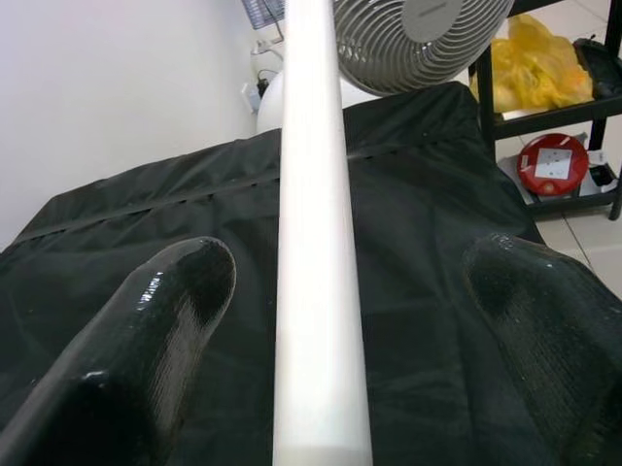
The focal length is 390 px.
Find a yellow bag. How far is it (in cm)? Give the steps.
Pixel: (538, 73)
Edges: (537, 20), (544, 108)
Span in the image = √((544 - 537)² + (108 - 20)²) = 88 px
True span ≈ 20.5 cm
Distance from the camera = focal length · true span / span in the image = 390 · 20.5 / 88 = 90.9 cm
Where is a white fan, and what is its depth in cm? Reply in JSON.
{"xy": [398, 46], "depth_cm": 47.6}
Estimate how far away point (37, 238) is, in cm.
49.0
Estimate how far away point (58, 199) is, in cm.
56.7
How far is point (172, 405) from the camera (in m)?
0.067
